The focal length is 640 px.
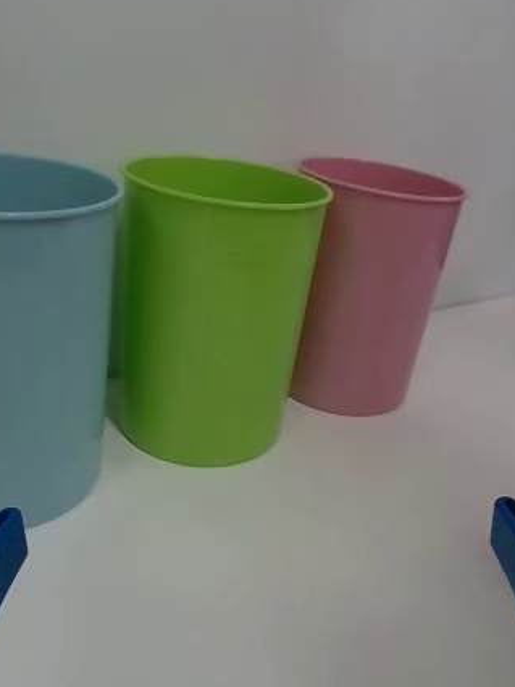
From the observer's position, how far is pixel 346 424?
1.984 feet

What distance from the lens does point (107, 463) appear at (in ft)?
1.620

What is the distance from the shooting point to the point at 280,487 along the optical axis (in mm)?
501

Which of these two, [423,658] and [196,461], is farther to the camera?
[196,461]

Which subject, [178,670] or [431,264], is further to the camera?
[431,264]

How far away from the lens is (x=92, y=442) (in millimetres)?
443

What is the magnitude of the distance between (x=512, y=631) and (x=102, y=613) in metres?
0.253

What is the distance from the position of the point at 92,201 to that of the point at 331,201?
20.3 centimetres

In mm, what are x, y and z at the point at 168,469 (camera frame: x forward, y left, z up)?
(501, 70, -99)

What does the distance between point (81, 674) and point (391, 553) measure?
221 millimetres

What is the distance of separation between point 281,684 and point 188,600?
7.5 cm

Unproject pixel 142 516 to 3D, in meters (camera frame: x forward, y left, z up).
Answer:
(0.445, 0.080, -0.121)

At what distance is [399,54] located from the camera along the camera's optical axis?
2.250ft

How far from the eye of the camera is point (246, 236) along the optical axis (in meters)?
0.432

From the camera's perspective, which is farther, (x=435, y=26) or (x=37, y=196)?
(x=435, y=26)

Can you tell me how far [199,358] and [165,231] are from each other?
0.313ft

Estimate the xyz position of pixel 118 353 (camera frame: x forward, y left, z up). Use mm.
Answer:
(578, 126, -9)

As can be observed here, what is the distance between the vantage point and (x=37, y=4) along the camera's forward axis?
0.466 metres

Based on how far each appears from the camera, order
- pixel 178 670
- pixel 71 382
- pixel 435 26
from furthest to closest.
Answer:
pixel 435 26 > pixel 71 382 > pixel 178 670

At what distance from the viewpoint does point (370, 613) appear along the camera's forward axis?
1.290ft

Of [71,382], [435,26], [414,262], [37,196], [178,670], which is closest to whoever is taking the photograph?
[178,670]

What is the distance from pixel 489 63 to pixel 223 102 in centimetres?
39.8

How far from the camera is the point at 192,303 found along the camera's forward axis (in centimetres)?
45.4
